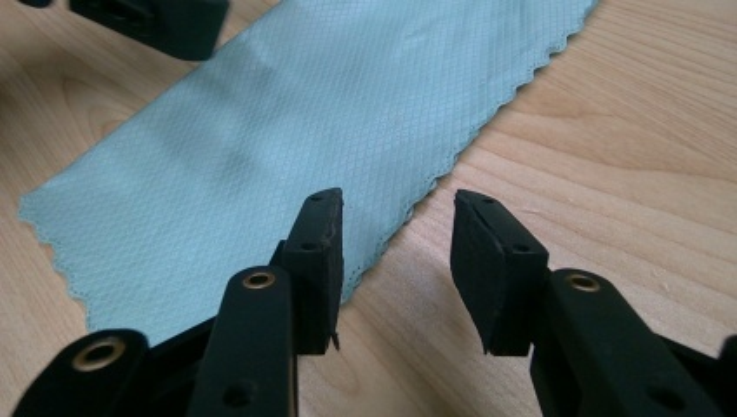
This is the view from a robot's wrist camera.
Q1. Quick one: depth of the surface at (x=390, y=367)?
1: 4.9 cm
2: 48.7 cm
3: 22.6 cm
4: 10.5 cm
A1. 4

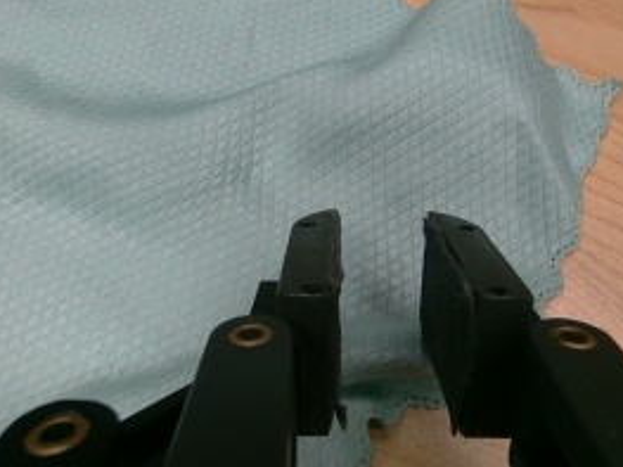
Q2. Quick one: depth of the surface at (x=543, y=378)?
1: 6.2 cm
2: 13.2 cm
3: 27.9 cm
4: 2.9 cm
A2. 1

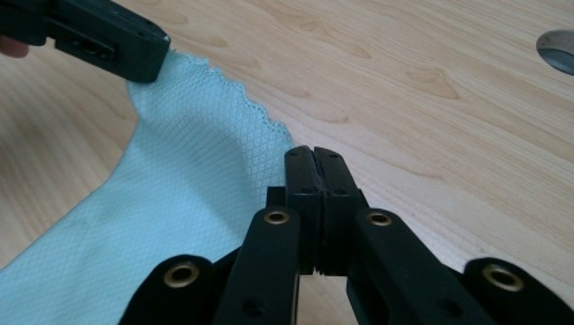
Q3. Quick one: depth of the surface at (x=57, y=191)?
1: 17.9 cm
2: 10.5 cm
A3. 1

